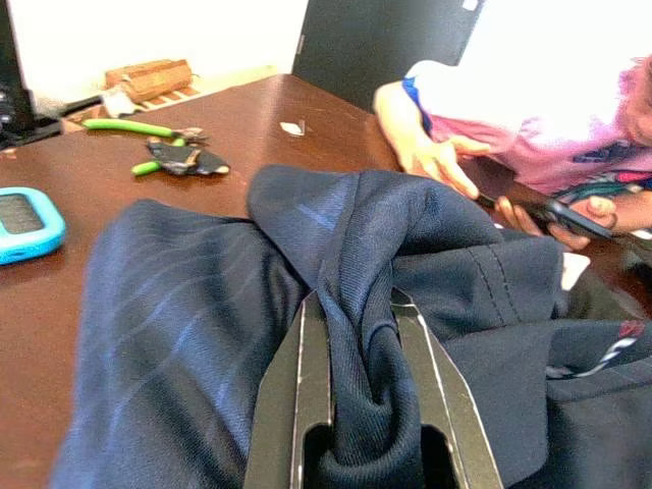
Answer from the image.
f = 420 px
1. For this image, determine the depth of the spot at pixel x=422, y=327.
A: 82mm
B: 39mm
A
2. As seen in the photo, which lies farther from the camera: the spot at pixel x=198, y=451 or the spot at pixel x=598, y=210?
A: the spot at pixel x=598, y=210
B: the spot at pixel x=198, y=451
A
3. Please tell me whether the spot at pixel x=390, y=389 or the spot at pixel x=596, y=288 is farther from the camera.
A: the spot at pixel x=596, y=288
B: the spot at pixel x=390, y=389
A
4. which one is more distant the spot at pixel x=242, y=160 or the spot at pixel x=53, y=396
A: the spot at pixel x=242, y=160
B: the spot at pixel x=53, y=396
A
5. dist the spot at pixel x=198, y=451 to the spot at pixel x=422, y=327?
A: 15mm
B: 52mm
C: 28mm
B
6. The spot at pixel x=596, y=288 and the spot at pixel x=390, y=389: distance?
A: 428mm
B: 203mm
B
